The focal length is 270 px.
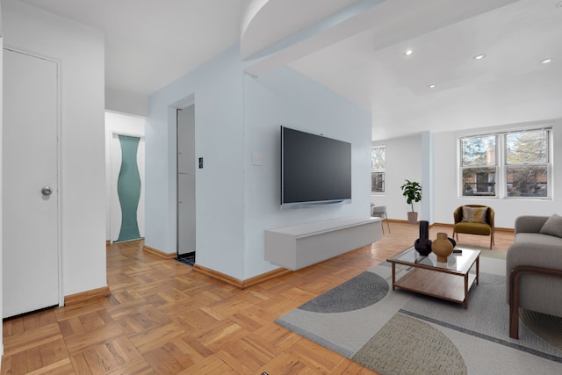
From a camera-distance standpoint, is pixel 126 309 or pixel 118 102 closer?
pixel 126 309

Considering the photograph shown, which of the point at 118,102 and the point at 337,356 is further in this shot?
the point at 118,102

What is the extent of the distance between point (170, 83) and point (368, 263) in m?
3.60

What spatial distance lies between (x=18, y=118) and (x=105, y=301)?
1.63m

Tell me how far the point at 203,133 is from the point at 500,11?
286 cm

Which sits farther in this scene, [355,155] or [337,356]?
[355,155]

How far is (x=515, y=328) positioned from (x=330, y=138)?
2599 millimetres

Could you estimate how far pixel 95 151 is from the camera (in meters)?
2.43

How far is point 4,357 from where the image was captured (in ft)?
5.09

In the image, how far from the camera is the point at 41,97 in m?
2.15

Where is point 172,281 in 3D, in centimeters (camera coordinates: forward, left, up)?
(280, 115, -99)

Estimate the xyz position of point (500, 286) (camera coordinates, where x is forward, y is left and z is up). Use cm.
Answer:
(259, -214, -97)

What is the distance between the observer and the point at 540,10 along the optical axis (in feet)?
6.40

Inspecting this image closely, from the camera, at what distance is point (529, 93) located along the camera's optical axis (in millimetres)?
3883

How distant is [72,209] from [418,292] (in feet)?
10.2

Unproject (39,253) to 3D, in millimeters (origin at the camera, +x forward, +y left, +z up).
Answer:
(2117, 1929, -525)

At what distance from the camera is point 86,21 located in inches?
92.6

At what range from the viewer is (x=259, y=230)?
278 centimetres

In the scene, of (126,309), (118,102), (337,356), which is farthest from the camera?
(118,102)

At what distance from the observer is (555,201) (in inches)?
210

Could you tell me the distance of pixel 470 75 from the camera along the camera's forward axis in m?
3.03

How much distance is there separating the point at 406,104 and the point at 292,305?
12.4ft

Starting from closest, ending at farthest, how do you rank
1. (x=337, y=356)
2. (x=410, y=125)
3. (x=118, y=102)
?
1. (x=337, y=356)
2. (x=118, y=102)
3. (x=410, y=125)
